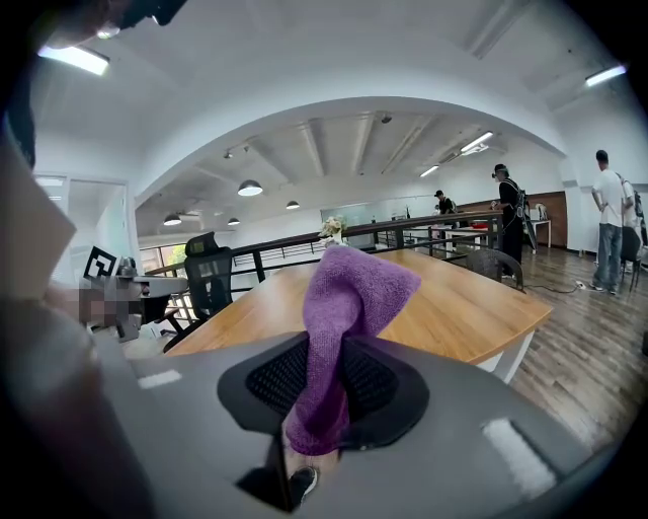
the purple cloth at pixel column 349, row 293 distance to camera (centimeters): 10.7
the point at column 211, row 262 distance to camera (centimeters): 105.7
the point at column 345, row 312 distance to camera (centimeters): 10.2
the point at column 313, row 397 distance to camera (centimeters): 8.9
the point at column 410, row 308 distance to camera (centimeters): 35.5
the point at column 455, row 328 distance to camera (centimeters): 23.9
